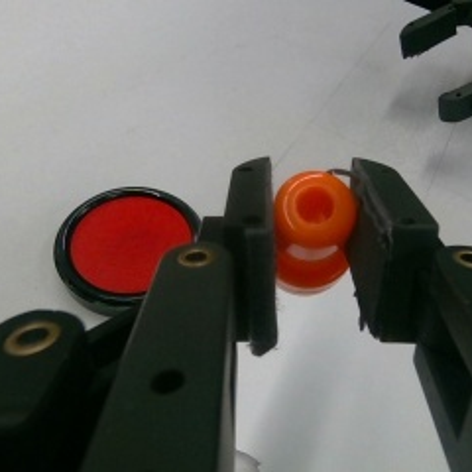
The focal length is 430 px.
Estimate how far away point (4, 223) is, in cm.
20.8
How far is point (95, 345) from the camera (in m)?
0.072
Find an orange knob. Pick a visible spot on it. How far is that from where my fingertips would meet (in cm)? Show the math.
Where the fingertips would meet: at (300, 217), depth ≈ 10.8 cm
Orange knob: at (313, 199), depth ≈ 10.5 cm
Forward = object depth − fingertip depth = 10.5 − 10.8 = -0.3 cm
Right of the fingertips ≈ 0.3 cm
Down from the fingertips ≈ -0.4 cm
Straight-line distance = √(forward² + right² + down²) = √((-0.3)² + 0.3² + (-0.4)²) = 0.6 cm
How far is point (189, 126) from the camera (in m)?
0.273
